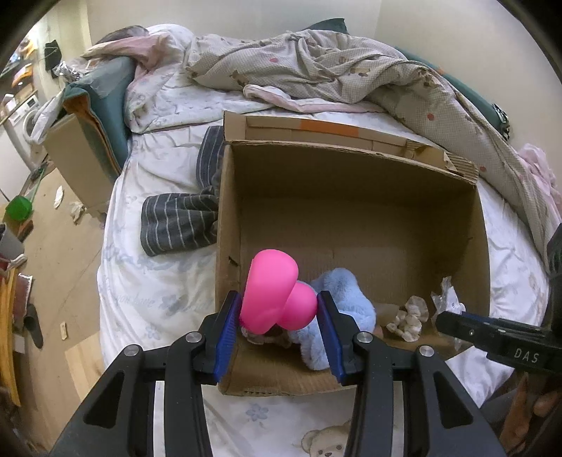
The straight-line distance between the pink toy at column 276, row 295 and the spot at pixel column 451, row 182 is 232 mm.
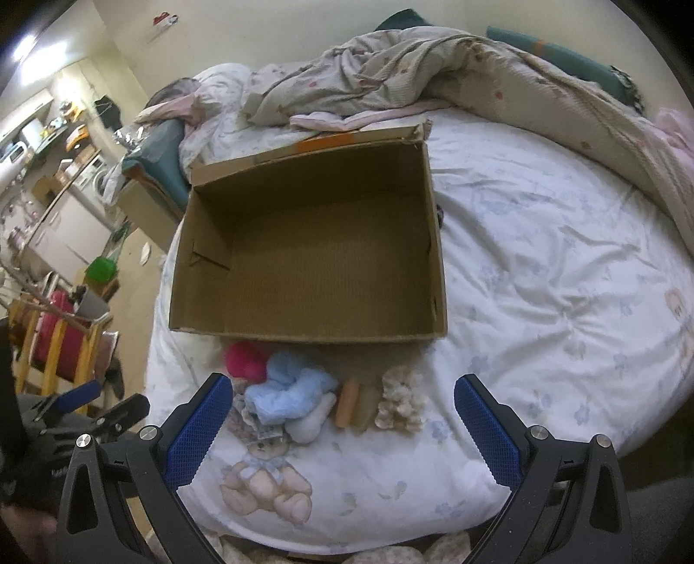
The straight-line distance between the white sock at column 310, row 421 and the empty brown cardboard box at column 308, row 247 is 212 mm.
